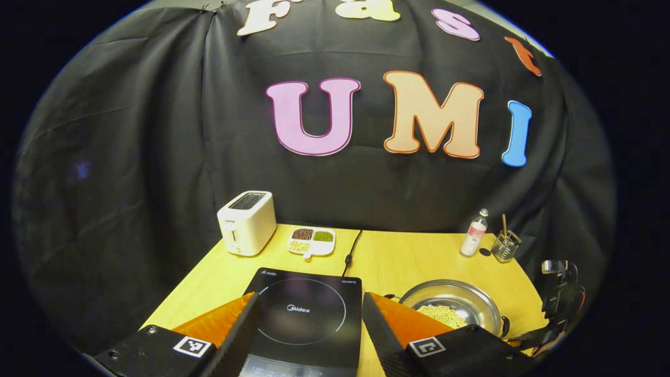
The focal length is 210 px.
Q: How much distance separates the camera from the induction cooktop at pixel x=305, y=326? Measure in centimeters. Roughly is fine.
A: ~30 centimeters
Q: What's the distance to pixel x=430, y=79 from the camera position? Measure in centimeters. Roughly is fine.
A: ~50 centimeters
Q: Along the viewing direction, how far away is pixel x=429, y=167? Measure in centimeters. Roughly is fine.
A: ~62 centimeters
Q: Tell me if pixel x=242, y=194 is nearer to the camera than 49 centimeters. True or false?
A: False
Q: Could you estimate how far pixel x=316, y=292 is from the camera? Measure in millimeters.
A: ~392 millimeters
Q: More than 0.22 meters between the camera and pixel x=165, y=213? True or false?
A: True
